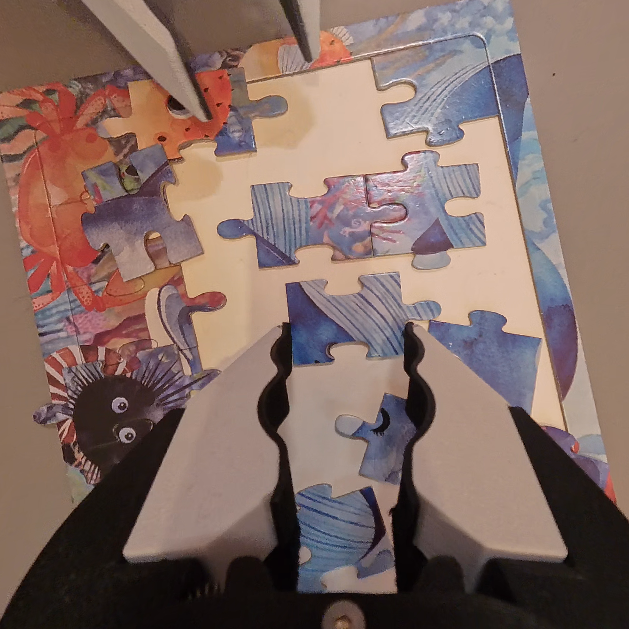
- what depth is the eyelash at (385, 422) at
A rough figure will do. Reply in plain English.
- The depth of the eyelash at (385, 422) is 147 millimeters.
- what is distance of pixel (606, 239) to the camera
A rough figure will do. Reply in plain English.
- Seen from the camera, pixel (606, 239) lies at a depth of 151 millimeters.
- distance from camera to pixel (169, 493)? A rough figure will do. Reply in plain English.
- The range from the camera to pixel (169, 493) is 69 millimeters.
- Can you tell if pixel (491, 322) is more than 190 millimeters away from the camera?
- no
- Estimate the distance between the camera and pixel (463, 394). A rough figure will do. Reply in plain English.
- The distance from the camera to pixel (463, 394) is 92 millimeters.
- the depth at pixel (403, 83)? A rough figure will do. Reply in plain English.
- The range from the camera to pixel (403, 83) is 170 millimeters.
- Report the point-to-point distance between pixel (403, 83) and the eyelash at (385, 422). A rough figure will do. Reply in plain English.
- The actual distance between pixel (403, 83) and the eyelash at (385, 422) is close to 141 millimeters.
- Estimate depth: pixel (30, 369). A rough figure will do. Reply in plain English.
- The camera's distance to pixel (30, 369) comes out to 165 millimeters.
